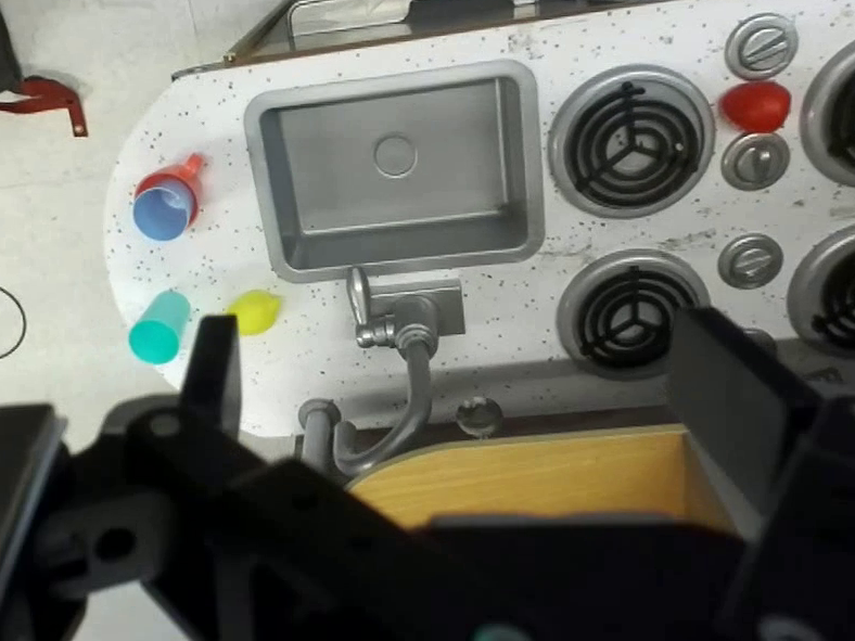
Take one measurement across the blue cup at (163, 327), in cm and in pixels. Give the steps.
True span ≈ 7.2 cm
Opposite edges: (140, 358), (186, 299)
Span in the image = sqrt((186 - 140)^2 + (358 - 299)^2) = 75 px
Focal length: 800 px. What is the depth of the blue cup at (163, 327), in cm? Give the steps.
Distance from the camera = focal length * true span / span in the image = 800 * 7.2 / 75 = 76.8 cm
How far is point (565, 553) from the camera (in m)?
0.090
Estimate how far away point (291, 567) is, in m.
0.082
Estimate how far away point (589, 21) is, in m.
0.639
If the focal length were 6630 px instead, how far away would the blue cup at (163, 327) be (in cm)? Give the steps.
Distance from the camera = focal length * true span / span in the image = 6630 * 7.2 / 75 = 636.5 cm
